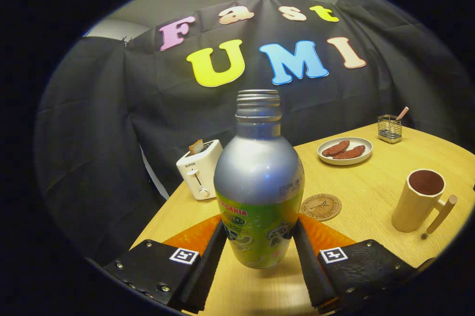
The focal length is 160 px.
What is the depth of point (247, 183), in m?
0.085
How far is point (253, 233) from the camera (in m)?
0.098
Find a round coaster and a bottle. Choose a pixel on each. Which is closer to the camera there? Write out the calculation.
Round coaster: at (321, 206), depth ≈ 29.2 cm
Bottle: at (259, 185), depth ≈ 8.4 cm
Comparison: 8.4 < 29.2
Answer: bottle
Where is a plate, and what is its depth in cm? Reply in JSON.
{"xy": [345, 151], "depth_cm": 48.7}
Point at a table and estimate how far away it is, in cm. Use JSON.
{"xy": [379, 191], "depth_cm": 26.5}
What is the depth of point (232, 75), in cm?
66.3
